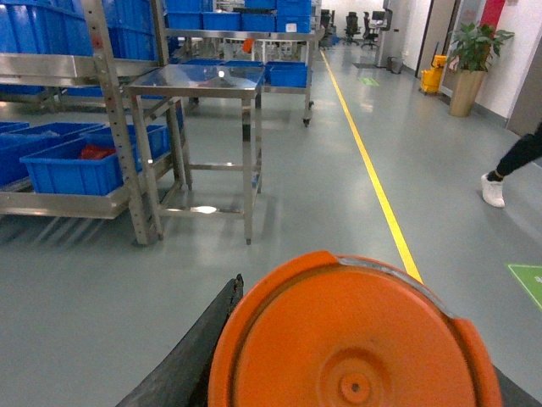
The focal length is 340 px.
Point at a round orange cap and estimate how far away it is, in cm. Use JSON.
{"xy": [356, 331], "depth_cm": 7.0}
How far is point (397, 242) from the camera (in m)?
1.867
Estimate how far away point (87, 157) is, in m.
1.750
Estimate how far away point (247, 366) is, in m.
0.067
